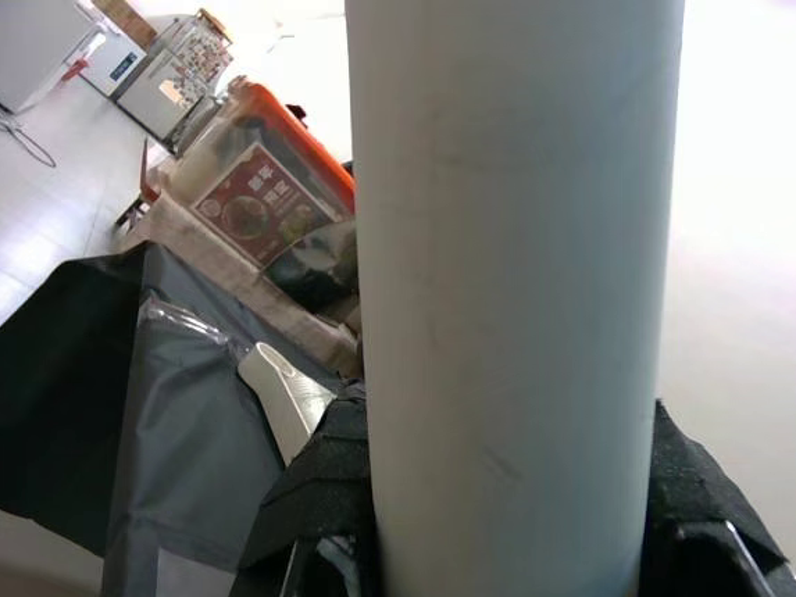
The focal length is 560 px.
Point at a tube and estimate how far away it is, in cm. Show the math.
Location: (514, 118)
Opposite edges: (364, 331), (657, 331)
Apparent span = 657 - 364 = 293 px
Physical span ≈ 3.1 cm
Distance from the camera = focal length * physical span / apparent span = 560 * 3.1 / 293 = 5.9 cm
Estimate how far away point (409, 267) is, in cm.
5.8
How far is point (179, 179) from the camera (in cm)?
106.8
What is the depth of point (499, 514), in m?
0.055
